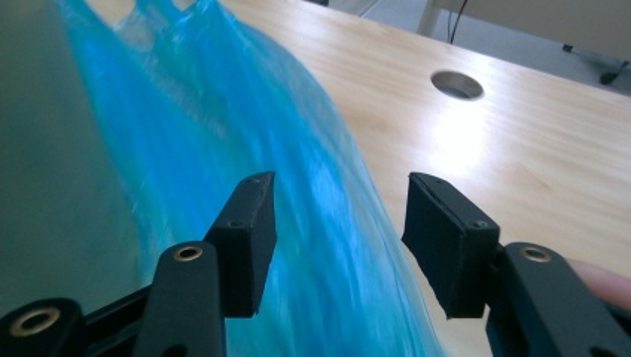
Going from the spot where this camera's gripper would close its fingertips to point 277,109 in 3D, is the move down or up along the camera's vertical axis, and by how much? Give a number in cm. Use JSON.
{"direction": "up", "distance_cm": 5.8}

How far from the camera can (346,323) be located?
0.501 ft

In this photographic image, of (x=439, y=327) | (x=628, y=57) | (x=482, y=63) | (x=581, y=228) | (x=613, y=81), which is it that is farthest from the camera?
(x=613, y=81)

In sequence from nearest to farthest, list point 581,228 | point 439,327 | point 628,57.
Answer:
point 439,327 < point 581,228 < point 628,57

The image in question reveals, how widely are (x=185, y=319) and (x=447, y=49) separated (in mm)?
386

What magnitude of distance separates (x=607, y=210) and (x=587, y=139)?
0.08 meters

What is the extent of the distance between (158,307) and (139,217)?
5.45 inches

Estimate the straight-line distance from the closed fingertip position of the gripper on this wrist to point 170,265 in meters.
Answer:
0.06

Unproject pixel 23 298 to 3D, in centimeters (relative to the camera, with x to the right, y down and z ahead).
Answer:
(-12.9, 5.3, 14.2)

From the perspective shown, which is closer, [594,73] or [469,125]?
[469,125]

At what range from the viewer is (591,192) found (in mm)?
226

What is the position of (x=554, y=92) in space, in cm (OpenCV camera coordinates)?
(23.7, -8.4, 31.6)

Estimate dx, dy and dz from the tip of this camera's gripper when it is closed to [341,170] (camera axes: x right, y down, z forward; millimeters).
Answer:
(9, -12, 101)

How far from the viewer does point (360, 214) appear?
190mm

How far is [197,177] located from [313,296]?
9.9cm

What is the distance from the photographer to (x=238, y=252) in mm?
73

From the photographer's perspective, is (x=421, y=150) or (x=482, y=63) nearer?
(x=421, y=150)

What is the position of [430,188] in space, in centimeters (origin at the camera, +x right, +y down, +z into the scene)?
(3.3, 0.3, 9.1)

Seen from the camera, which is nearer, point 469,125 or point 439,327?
point 439,327

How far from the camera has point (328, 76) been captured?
29.5cm

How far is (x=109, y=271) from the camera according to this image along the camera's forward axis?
154 mm

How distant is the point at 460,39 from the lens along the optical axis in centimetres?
196.2

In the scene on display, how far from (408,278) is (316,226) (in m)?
0.06

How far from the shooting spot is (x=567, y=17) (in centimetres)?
117.5

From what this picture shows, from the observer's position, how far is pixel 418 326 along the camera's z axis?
0.508ft

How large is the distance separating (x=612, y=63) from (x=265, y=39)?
2.50 m

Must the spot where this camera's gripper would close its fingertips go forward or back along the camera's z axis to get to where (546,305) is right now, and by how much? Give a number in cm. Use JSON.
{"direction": "back", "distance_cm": 6.0}
